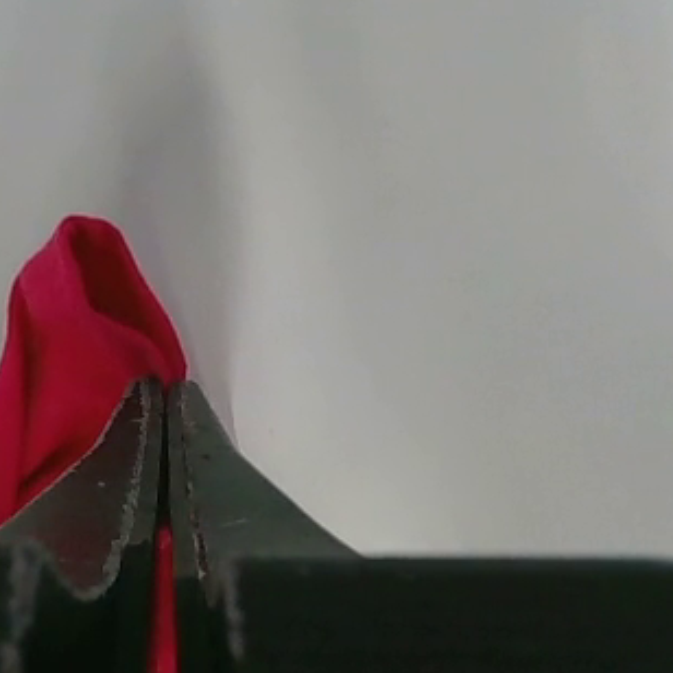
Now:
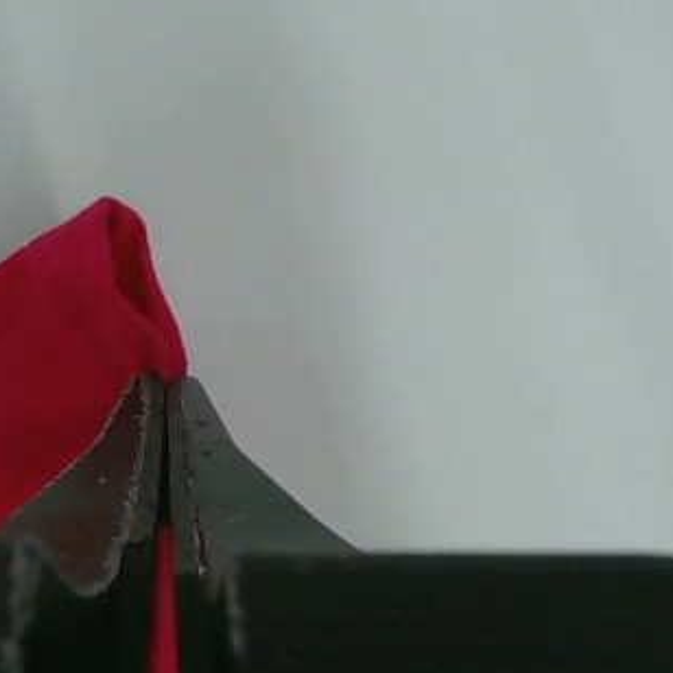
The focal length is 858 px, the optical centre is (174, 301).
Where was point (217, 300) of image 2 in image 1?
[484, 120]
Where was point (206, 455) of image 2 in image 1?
on the gripper
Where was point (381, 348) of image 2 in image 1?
[662, 180]
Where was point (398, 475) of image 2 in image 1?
[657, 314]
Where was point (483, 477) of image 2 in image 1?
out of view
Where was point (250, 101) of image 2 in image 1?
out of view
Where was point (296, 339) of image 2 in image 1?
[566, 166]
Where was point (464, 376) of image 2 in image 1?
out of view
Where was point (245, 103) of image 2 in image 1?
out of view
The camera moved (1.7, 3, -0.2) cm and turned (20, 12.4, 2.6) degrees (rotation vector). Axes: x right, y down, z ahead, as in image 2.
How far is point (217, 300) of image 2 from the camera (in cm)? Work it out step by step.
Match in image 1: (484, 120)
Lens distortion: small
With the camera's turn undone = (484, 120) rotated by (-20, -12.4, -2.6) degrees = (281, 416)
Disparity in y = 416 − 300 = 116 px
Pixels from centre = 416 − 301 = 115 px
Depth = (focal length × move down − pixels from centre × move ahead) / disparity = (858 × 3 − 115 × (-0.2)) / 116 = (2574 − (-23)) / 116 = 2597 / 116 = 22.4 cm
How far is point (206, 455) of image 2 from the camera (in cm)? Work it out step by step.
Match in image 1: it moves with the camera, so can't triangulate
Depth ≈ 10.6 cm
